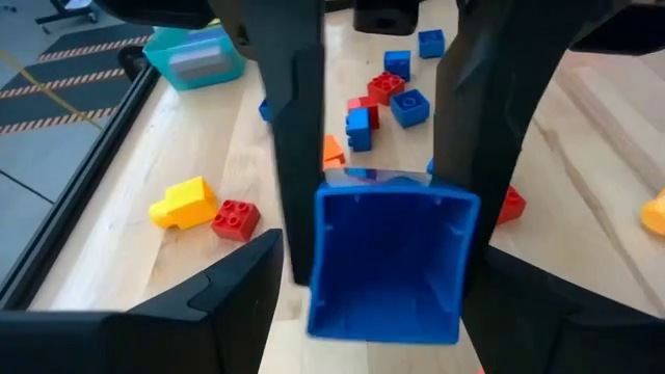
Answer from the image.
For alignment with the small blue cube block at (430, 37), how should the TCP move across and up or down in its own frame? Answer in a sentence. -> It's 0.111 m right and 0.093 m up in the gripper's frame.
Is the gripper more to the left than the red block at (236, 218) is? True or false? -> false
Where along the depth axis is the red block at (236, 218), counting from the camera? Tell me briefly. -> 0.297 m, roughly.
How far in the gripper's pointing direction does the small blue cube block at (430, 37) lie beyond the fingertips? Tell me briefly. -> Something like 0.376 m.
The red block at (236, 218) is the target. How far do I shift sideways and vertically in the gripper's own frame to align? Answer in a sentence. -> The alignment correction needed for the red block at (236, 218) in the gripper's frame is 0.098 m left and 0.070 m down.
